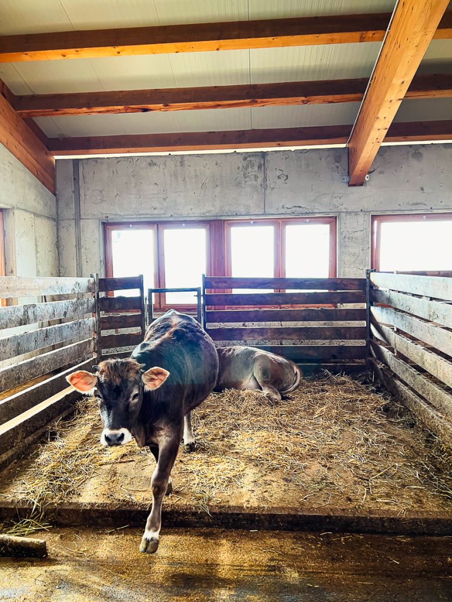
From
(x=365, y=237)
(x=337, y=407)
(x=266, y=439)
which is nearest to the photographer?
(x=266, y=439)

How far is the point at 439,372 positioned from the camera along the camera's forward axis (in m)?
3.28

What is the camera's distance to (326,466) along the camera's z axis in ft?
9.45

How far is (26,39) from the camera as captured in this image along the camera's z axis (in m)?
4.82

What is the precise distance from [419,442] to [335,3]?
472 centimetres

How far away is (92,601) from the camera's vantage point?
1789 millimetres

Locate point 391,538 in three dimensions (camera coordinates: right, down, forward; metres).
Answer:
(0.93, 1.34, 2.19)

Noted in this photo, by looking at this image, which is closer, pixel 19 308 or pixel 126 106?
pixel 19 308

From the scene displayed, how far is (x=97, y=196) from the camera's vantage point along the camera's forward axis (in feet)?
24.1

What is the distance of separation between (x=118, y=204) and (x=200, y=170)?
1678 millimetres

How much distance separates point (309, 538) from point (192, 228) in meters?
6.00

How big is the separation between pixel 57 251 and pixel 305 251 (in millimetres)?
4710

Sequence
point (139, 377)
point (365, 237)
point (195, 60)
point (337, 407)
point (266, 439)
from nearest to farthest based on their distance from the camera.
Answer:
point (139, 377)
point (266, 439)
point (337, 407)
point (195, 60)
point (365, 237)

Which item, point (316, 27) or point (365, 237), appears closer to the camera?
point (316, 27)

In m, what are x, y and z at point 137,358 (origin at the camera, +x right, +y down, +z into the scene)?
(-0.56, 0.36, 2.44)

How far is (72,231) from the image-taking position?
24.3 ft

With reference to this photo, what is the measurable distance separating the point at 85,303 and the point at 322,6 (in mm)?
4500

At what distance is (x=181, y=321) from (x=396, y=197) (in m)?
5.43

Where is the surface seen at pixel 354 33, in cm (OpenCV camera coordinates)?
(149, -311, 451)

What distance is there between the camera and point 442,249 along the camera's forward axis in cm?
707

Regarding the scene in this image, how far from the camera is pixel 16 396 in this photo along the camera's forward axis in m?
3.46

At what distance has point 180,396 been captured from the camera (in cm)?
252
